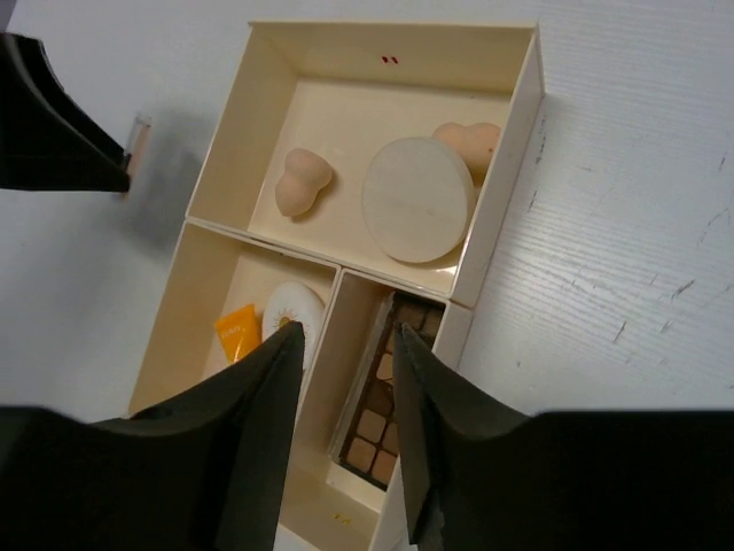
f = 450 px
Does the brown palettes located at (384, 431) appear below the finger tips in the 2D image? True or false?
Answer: True.
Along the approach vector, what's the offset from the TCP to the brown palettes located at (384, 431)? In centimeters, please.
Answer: The remaining forward travel before the fingers are even with the brown palettes located at (384, 431) is 3.4 cm.
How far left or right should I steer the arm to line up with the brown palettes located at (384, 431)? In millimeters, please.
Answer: Lining my fingers up with the brown palettes located at (384, 431) takes a sideways move of 18 mm right.
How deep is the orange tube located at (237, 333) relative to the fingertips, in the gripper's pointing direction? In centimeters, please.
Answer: Along where the gripper points, the separation between its tips and the orange tube located at (237, 333) is 11.7 cm.
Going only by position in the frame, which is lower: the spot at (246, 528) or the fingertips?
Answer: In the frame, the spot at (246, 528) appears lower than the fingertips.
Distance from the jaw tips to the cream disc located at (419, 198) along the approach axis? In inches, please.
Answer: Counting only the direction the gripper points, the cream disc located at (419, 198) is ahead of the jaw tips by 6.3 in.
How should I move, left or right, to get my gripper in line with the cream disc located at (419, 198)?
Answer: Relative to my fingers, the cream disc located at (419, 198) is on my right.
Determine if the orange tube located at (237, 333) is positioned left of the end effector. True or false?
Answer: True
